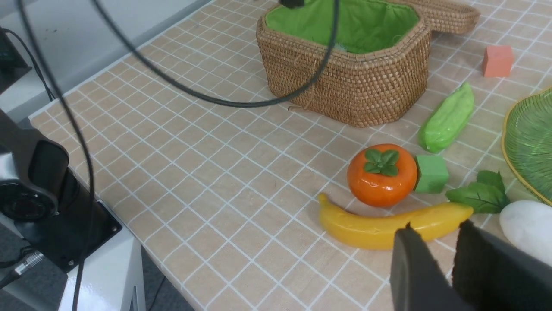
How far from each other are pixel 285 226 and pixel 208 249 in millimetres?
107

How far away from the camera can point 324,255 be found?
48.5 centimetres

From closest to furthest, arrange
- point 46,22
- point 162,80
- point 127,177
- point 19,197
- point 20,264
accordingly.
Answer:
point 19,197, point 20,264, point 127,177, point 162,80, point 46,22

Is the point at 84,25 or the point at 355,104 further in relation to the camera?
the point at 84,25

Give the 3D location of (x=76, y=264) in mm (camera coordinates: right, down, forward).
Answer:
(-294, 144, 555)

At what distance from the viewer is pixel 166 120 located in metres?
0.745

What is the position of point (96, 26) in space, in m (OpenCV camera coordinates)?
(-0.531, -0.384, 1.112)

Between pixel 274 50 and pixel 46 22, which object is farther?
pixel 46 22

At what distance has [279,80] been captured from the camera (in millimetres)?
679

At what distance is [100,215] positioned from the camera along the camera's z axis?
0.567 metres

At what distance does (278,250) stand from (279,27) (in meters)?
0.376

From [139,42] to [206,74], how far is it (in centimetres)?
31.4

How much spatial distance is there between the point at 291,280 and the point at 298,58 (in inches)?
12.83

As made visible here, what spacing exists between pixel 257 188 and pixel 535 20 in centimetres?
60.4

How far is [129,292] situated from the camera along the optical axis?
21.90 inches

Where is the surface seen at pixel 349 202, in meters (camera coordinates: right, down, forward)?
(0.088, 0.055, 0.529)

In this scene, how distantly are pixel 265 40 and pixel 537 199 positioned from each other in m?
0.442

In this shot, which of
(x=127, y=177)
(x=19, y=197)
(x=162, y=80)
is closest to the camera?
(x=19, y=197)

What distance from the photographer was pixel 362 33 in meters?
0.690

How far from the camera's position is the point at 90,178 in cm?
66.5

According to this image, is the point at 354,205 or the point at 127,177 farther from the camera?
the point at 127,177

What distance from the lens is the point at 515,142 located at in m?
0.523

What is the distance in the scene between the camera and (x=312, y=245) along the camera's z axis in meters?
0.497
